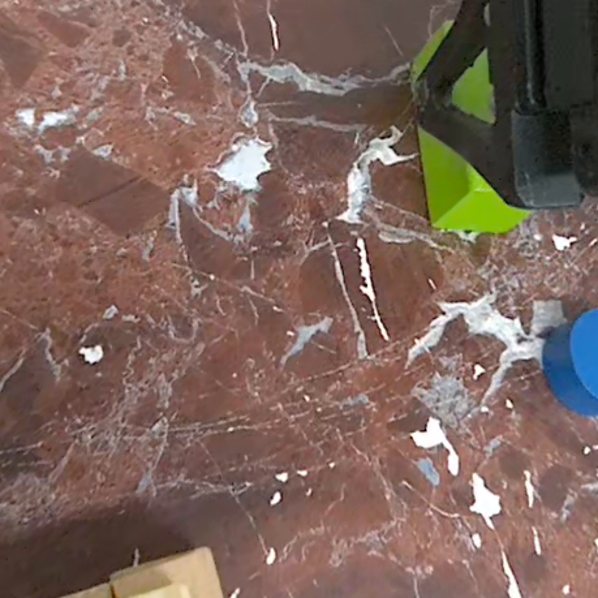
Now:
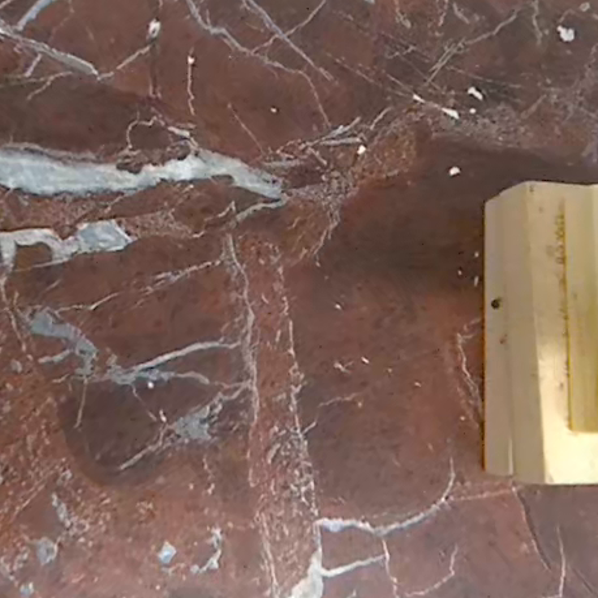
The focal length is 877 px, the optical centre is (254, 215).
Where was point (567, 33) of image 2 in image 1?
[93, 352]
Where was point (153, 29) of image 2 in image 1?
out of view
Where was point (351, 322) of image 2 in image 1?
out of view
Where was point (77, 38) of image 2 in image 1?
out of view
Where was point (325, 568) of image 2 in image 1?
out of view
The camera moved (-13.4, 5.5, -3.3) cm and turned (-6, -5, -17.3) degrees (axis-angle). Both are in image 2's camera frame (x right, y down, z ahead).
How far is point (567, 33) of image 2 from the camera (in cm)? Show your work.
Match in image 1: (93, 352)
Lens distortion: small, but non-square pixels can throw off triangulation
Depth ≈ 29.1 cm
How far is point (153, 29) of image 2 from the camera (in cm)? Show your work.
Match in image 1: out of view, so can't triangulate
Depth ≈ 24.8 cm
